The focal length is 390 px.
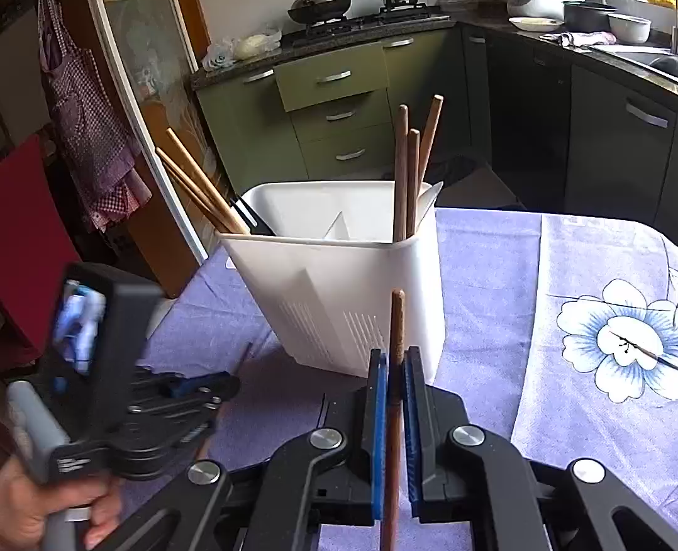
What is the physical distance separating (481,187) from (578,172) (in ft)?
2.67

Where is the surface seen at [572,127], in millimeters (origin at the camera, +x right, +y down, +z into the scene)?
(668, -436, 918)

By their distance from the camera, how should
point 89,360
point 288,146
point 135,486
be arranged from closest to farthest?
point 89,360, point 135,486, point 288,146

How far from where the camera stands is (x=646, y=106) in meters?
0.57

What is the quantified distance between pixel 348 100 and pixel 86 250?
6.012 feet

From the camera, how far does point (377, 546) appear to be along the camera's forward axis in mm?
220

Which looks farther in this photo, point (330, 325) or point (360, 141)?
point (360, 141)

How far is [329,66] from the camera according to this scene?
4.949 feet

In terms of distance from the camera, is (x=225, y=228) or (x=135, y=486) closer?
(x=225, y=228)

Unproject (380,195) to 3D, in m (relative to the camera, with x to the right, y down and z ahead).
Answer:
(0.027, -0.053, 0.254)

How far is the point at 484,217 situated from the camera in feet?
1.47

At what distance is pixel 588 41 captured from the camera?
2.560 feet

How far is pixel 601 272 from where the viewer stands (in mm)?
336

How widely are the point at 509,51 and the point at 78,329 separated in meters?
1.46

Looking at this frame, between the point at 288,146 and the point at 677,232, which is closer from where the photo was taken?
the point at 677,232

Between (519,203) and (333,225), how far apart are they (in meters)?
1.55

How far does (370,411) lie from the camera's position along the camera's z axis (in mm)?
92

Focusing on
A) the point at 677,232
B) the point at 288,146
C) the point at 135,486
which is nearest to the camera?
the point at 135,486

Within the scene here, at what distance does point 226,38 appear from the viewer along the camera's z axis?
1.89m

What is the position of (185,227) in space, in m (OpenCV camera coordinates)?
(-0.584, -0.178, 1.384)

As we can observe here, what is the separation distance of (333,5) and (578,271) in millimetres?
1807

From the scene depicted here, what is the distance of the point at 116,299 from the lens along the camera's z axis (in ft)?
0.56

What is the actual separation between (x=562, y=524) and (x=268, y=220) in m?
0.28
